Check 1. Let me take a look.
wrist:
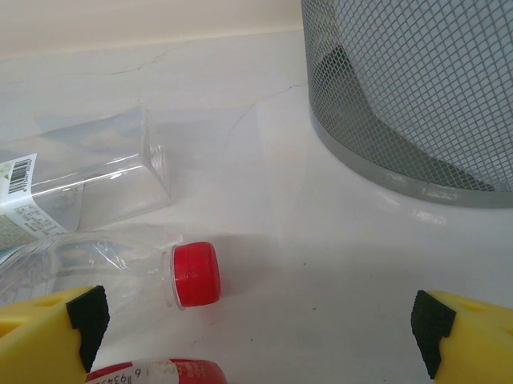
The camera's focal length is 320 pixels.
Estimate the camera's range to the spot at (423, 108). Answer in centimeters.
15.4 cm

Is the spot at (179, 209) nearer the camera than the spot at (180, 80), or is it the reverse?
the spot at (179, 209)

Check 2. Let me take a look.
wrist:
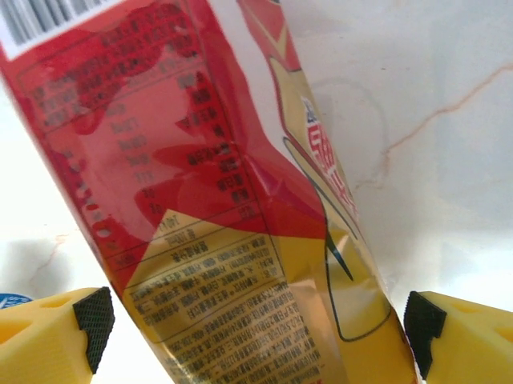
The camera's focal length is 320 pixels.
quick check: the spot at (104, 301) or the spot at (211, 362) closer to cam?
the spot at (211, 362)

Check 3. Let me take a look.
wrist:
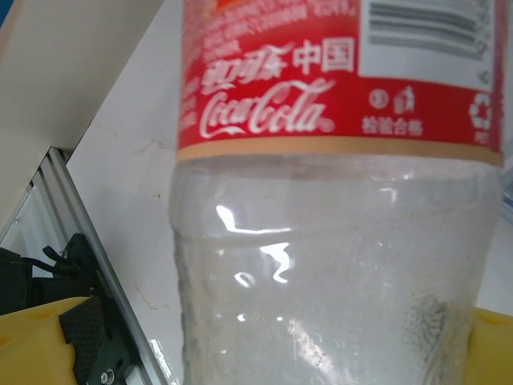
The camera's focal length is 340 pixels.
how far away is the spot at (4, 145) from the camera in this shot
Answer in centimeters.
52.5 cm

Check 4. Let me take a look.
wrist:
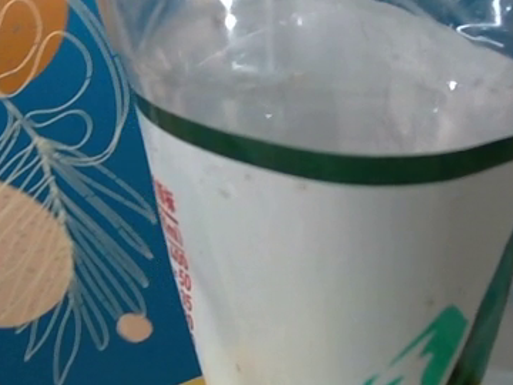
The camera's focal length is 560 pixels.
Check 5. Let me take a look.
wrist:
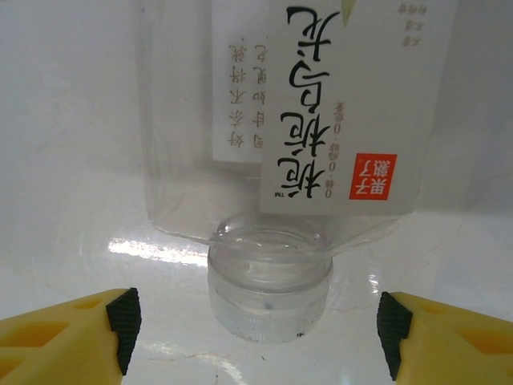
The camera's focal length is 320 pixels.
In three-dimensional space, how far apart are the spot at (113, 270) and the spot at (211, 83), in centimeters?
9.6 cm

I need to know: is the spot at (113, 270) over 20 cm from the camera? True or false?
false

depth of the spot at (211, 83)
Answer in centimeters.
11.2 cm

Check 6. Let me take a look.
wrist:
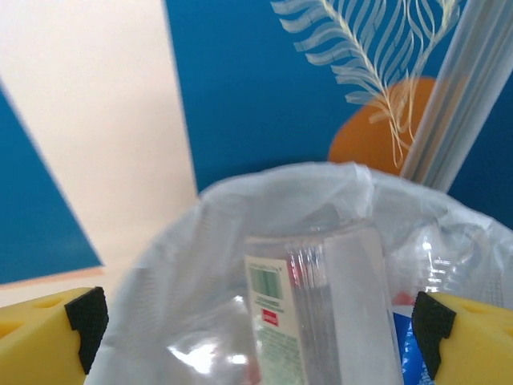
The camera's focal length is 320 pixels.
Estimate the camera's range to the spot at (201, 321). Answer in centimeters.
24.4 cm

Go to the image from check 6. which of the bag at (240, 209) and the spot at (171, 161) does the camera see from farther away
the spot at (171, 161)

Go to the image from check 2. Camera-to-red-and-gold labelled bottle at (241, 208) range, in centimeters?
6.5 cm

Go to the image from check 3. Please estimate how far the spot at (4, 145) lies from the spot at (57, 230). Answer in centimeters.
17.0 cm

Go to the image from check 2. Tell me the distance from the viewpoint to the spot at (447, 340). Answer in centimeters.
7.6 cm

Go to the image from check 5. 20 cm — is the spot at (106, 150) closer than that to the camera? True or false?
true

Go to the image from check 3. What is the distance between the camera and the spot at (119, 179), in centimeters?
42.2 cm

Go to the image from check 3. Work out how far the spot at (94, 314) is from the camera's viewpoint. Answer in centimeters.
9.2 cm

